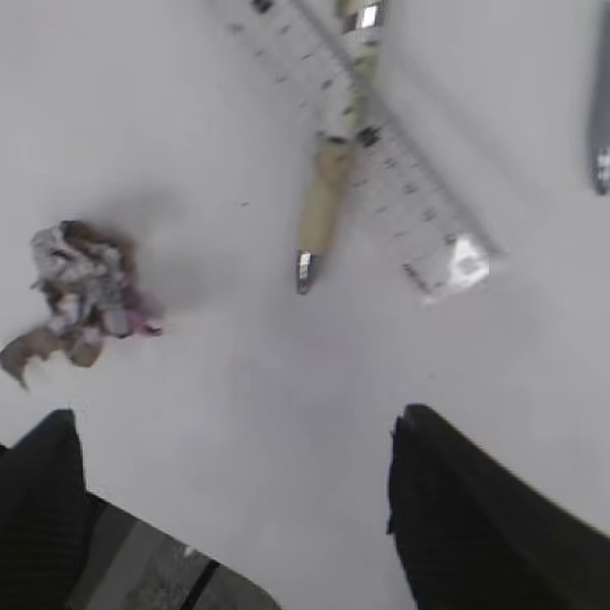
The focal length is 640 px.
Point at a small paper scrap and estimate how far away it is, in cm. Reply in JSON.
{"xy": [86, 266], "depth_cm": 21.4}
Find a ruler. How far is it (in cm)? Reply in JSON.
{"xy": [401, 204], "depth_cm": 20.1}
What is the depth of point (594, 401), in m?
0.230
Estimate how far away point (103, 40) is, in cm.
20.8
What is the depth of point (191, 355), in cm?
24.2
